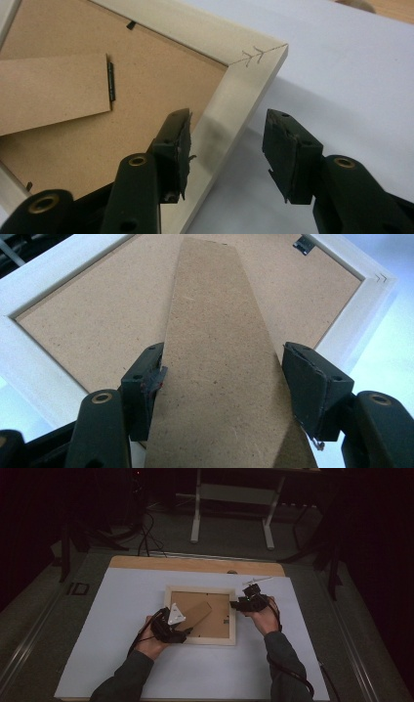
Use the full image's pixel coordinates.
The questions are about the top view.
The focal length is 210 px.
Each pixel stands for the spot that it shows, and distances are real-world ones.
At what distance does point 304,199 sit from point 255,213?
9.4 cm

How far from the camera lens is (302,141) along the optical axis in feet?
0.235

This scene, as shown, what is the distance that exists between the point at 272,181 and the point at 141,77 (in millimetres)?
125

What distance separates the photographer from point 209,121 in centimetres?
12.3

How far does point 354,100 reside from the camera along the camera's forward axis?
183 mm

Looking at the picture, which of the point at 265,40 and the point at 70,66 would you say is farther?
the point at 70,66

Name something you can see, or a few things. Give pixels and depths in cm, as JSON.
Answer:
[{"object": "pale wooden rail", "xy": [229, 112], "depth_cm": 11.9}]

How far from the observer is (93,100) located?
5.59 inches

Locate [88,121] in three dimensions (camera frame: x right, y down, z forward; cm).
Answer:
(-8.4, 0.3, 14.9)

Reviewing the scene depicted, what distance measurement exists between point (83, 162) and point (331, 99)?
8.10 inches

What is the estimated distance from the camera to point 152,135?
0.443 feet

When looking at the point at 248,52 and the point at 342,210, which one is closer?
the point at 342,210

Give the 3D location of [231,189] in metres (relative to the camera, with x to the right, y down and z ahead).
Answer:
(0.019, 0.058, 0.167)

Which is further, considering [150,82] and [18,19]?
[18,19]

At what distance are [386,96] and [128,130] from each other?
0.212m

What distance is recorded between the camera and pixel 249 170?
0.171 meters

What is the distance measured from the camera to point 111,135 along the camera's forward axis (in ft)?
0.470

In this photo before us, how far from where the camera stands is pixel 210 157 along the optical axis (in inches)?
4.72
